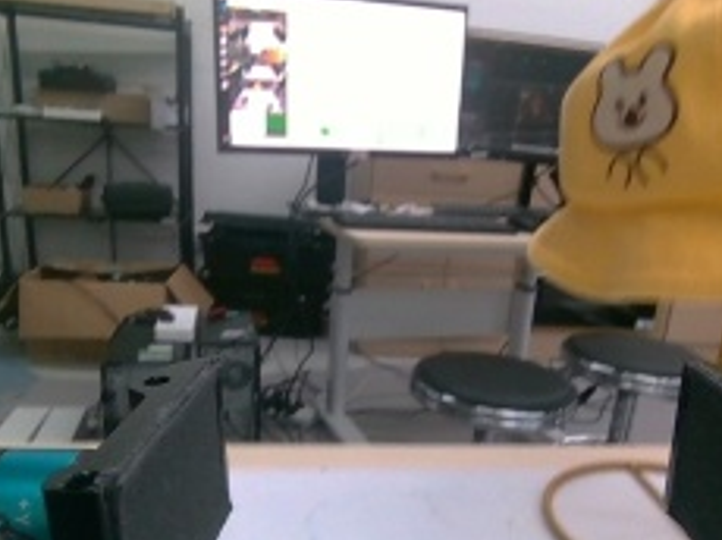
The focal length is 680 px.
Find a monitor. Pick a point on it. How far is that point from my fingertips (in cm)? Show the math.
Where the fingertips would meet: pixel (441, 414), depth ≈ 11.4 cm
Monitor: pixel (340, 64), depth ≈ 159.7 cm
Forward = object depth - fingertip depth = 159.7 - 11.4 = 148.3 cm
Right of the fingertips ≈ -11.1 cm
Down from the fingertips ≈ -72.5 cm
Total distance = √(forward² + right² + down²) = √(148.3² + (-11.1)² + (-72.5)²) = 165.4 cm
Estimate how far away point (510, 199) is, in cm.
255.6
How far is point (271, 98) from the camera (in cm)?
158.0
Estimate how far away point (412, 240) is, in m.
1.451
